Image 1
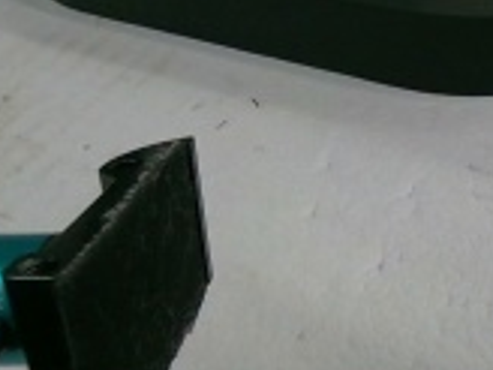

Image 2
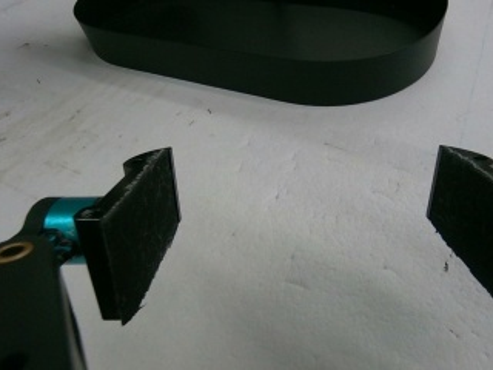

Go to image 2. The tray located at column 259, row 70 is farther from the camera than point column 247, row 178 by 2.8 cm.
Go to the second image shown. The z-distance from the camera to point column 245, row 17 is 29.2 cm.
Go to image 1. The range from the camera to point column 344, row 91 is 22.1 cm.
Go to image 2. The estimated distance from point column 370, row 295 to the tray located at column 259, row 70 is 14.0 cm.
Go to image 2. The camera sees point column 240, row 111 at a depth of 20.9 cm.
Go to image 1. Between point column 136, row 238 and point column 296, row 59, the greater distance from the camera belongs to point column 296, row 59.
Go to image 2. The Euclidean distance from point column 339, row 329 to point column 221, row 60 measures 16.6 cm.
